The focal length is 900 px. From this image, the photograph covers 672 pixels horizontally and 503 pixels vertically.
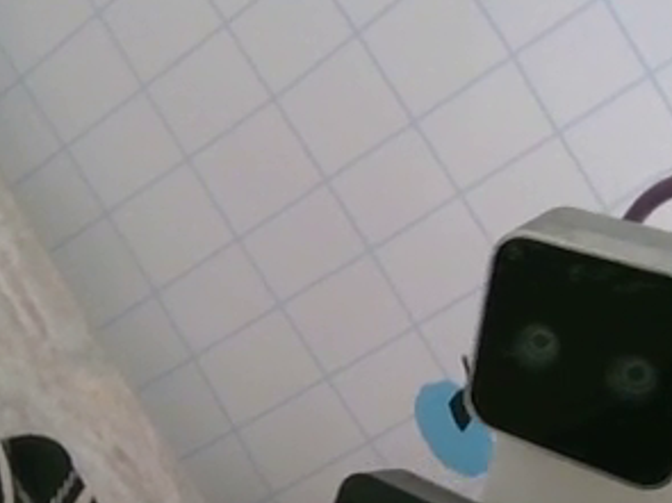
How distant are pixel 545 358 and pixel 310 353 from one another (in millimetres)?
571

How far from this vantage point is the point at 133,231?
0.756m

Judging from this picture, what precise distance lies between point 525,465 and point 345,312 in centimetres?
54.5

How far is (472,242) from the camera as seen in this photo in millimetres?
702

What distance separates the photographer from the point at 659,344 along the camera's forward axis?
0.157 m

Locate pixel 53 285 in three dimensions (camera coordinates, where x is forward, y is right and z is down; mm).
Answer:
(667, -215, 26)

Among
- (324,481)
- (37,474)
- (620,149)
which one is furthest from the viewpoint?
(324,481)

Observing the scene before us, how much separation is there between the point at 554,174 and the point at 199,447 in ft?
1.196

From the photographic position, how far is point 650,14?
2.189 feet

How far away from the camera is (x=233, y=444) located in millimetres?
749

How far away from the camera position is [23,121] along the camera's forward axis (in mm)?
770

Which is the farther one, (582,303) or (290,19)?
(290,19)

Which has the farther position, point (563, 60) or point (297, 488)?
point (297, 488)

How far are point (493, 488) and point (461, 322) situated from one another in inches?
20.72

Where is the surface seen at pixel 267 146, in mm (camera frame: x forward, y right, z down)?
(728, -56, -82)

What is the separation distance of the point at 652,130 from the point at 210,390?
1.306 feet

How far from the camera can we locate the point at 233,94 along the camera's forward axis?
28.78 inches

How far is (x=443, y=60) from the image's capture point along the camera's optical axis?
2.289ft

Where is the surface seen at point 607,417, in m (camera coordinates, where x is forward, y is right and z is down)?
(0.164, 0.049, 0.030)

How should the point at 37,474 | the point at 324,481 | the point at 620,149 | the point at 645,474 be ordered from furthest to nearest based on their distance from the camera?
the point at 324,481 → the point at 620,149 → the point at 37,474 → the point at 645,474

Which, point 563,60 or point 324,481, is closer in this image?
point 563,60

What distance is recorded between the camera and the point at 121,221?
2.484 ft
